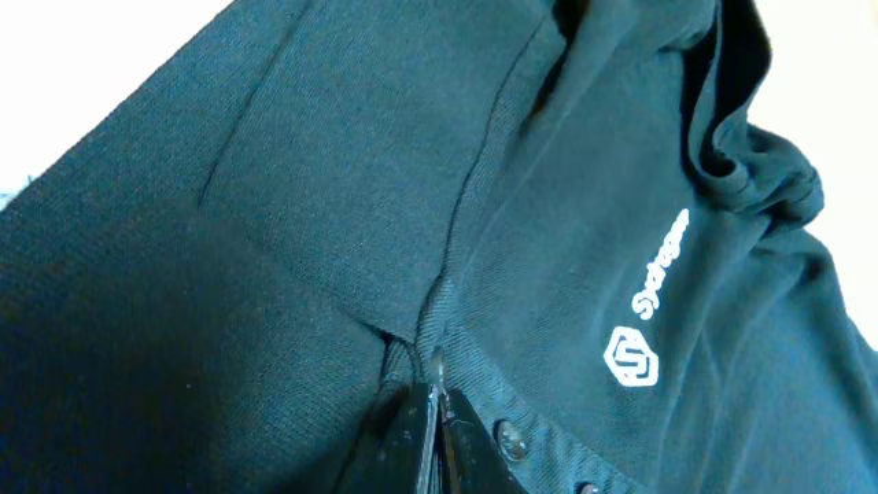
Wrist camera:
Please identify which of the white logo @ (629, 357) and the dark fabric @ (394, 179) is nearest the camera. the dark fabric
